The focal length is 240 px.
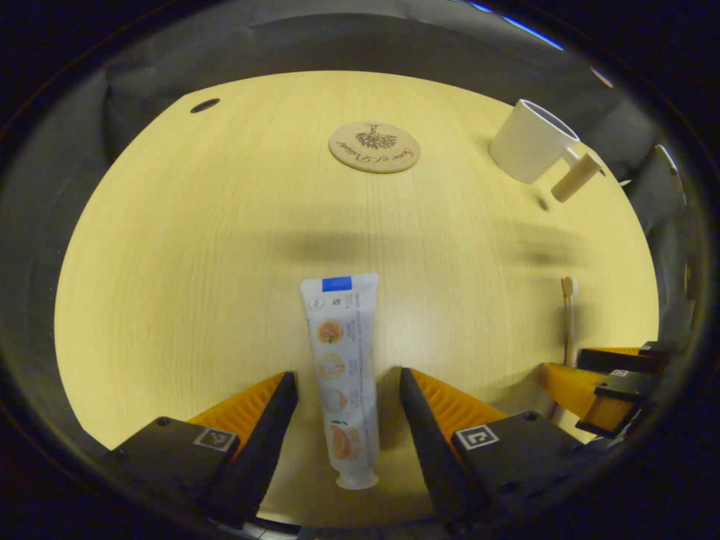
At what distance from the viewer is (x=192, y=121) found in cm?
21.3

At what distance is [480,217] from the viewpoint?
200mm

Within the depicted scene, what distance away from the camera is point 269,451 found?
0.068 m

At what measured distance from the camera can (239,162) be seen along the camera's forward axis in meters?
0.191

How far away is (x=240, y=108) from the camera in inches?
8.85

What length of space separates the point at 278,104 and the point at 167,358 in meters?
0.343

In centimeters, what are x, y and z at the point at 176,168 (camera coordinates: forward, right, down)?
(18.4, -19.8, -13.0)

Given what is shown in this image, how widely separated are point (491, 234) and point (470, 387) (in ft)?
0.488

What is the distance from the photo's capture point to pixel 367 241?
178 mm

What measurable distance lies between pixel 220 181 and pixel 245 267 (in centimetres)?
10.7

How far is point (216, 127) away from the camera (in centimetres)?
20.9

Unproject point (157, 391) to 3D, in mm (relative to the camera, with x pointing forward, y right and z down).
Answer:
(117, -164, 113)

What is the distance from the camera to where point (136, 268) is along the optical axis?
5.89 inches

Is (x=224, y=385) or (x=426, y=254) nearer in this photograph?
(x=224, y=385)

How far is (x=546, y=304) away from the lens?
0.580 feet

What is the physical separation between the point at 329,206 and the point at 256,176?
0.078 metres

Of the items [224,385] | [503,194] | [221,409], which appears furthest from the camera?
[503,194]

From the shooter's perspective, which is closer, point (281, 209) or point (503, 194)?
point (281, 209)

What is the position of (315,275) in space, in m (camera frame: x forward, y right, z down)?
(0.162, -0.030, 0.004)

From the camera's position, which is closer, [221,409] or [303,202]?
[221,409]

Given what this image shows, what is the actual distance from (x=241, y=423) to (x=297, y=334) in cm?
7.9

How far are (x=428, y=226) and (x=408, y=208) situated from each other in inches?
0.94

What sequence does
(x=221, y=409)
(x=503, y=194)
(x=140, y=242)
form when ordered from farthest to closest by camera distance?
1. (x=503, y=194)
2. (x=140, y=242)
3. (x=221, y=409)
